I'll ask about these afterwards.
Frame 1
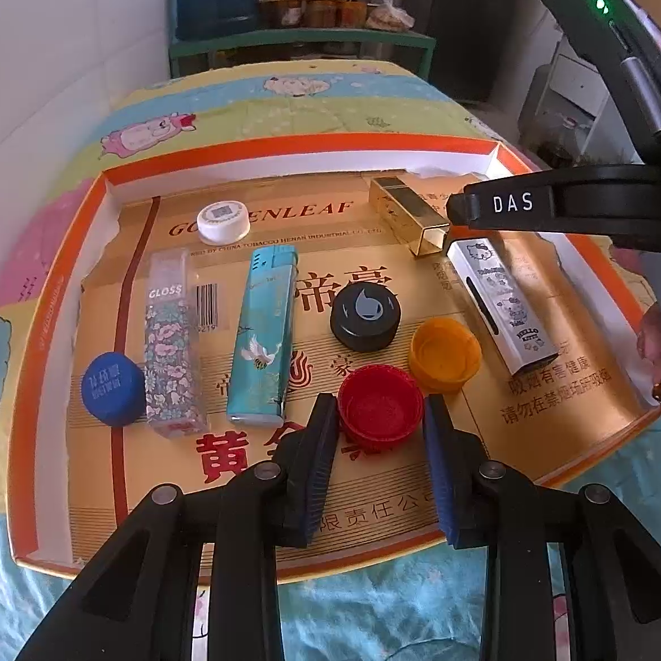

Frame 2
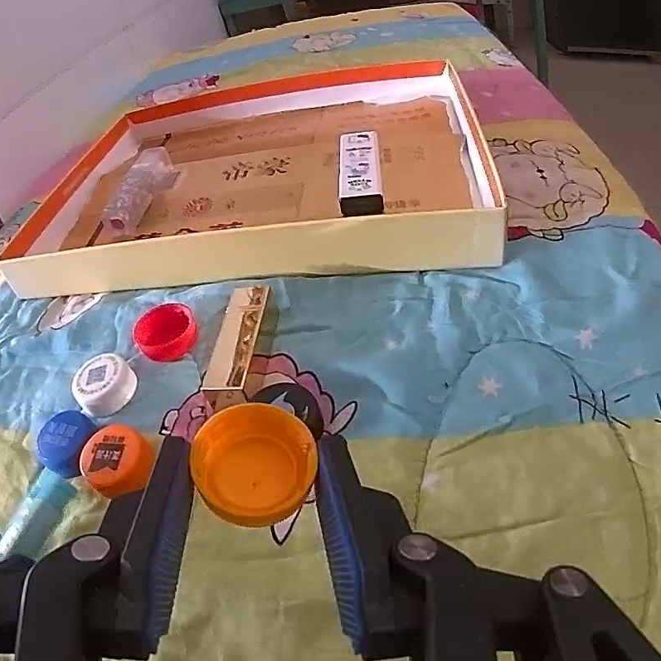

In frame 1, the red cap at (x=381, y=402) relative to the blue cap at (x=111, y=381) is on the right.
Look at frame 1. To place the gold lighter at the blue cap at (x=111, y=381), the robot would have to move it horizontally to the left in the image.
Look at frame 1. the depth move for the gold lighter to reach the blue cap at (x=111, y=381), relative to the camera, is closer
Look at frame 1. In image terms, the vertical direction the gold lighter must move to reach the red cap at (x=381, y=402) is down.
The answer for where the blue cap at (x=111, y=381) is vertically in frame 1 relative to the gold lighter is down.
